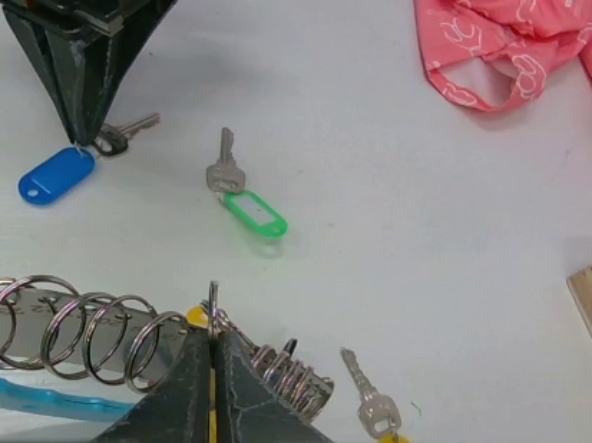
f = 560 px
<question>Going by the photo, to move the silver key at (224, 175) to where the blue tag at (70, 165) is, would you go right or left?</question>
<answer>Left.</answer>
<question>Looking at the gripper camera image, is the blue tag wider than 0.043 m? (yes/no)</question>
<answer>No.</answer>
